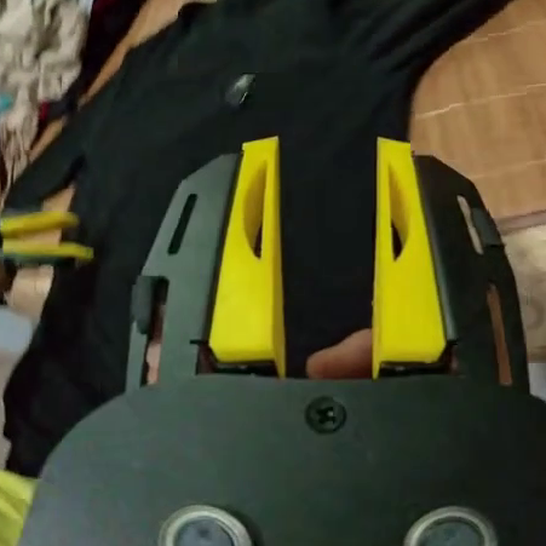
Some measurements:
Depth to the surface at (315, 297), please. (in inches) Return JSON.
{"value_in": 13.1}

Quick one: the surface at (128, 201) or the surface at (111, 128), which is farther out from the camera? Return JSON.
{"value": "surface at (111, 128)"}

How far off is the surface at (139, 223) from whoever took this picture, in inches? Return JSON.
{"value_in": 20.1}

